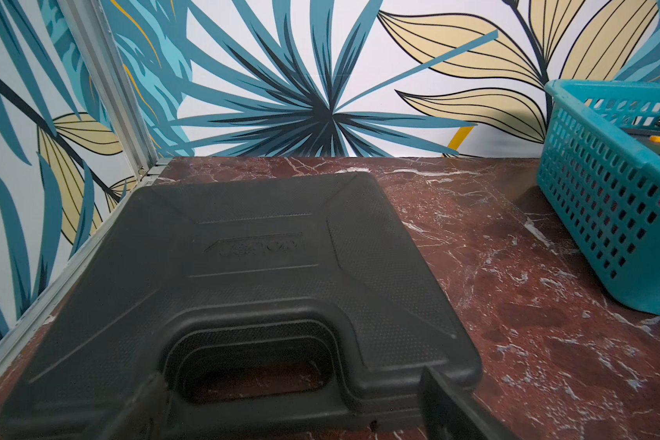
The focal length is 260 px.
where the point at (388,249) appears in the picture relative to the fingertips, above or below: above
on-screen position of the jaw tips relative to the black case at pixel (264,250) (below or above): below
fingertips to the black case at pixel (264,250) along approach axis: 9.3 cm
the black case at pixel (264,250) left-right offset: left 2.0 cm
